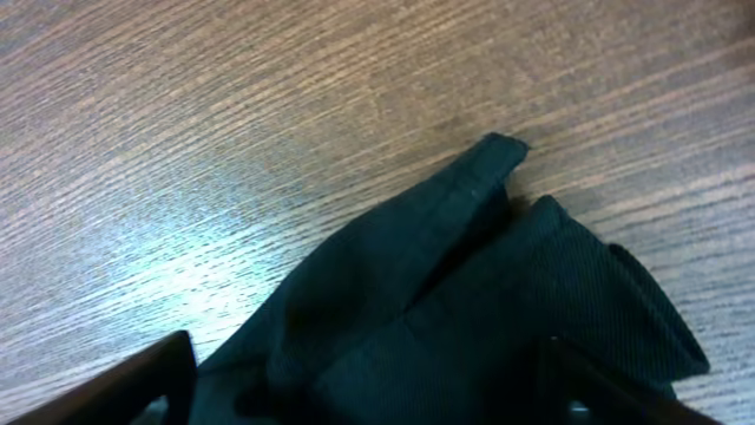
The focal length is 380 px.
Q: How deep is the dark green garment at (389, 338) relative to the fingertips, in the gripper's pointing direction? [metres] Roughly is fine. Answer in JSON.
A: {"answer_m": 0.01}
